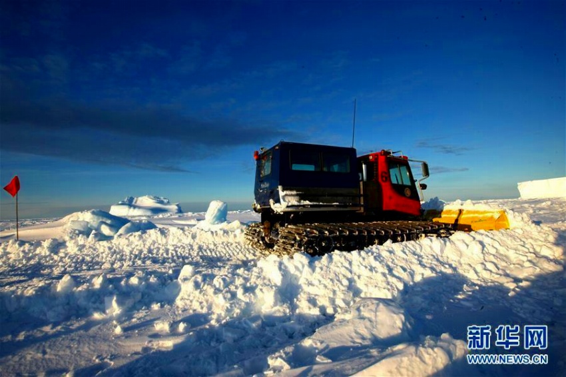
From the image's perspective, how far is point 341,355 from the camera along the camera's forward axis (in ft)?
9.04

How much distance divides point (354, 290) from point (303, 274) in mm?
986

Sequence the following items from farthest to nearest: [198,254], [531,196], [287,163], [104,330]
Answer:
[531,196] → [198,254] → [287,163] → [104,330]

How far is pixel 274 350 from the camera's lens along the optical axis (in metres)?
3.19

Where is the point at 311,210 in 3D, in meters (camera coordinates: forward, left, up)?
(7.66, -0.82, -0.63)

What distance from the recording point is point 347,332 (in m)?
3.13

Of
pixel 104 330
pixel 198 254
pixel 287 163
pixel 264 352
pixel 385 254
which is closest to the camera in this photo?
pixel 264 352

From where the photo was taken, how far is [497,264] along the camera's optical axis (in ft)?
18.9

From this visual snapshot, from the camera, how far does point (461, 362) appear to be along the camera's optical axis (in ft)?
8.13

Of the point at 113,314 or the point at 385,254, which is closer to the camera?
the point at 113,314

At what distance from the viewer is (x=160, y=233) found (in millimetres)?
11031

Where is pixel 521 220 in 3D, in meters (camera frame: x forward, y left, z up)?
(7.98, -7.03, -0.95)

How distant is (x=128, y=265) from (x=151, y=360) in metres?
5.22

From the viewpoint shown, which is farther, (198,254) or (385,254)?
(198,254)

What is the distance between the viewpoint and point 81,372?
9.75 feet

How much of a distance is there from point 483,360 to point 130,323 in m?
4.48

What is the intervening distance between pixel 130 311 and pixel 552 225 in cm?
1427

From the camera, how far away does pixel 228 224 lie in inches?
595

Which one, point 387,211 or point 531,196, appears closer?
point 387,211

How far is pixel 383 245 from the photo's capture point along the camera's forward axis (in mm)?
6551

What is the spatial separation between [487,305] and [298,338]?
9.86 ft

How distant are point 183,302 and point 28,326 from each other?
216 centimetres

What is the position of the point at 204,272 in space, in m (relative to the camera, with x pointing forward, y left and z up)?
(5.57, 1.61, -1.73)
